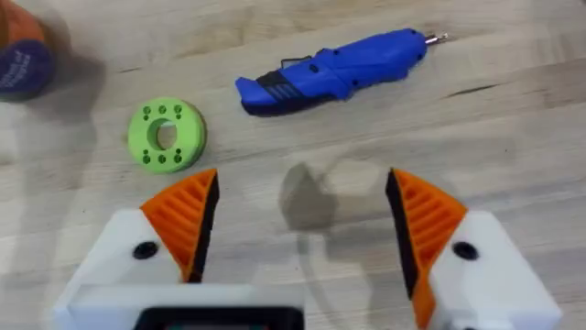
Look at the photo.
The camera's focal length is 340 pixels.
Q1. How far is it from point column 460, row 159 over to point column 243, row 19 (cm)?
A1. Approx. 29.8 cm.

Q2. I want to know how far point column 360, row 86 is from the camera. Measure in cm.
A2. Approx. 35.7 cm.

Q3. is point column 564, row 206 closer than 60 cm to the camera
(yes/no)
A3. Yes.

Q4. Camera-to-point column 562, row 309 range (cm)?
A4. Approx. 34.1 cm.

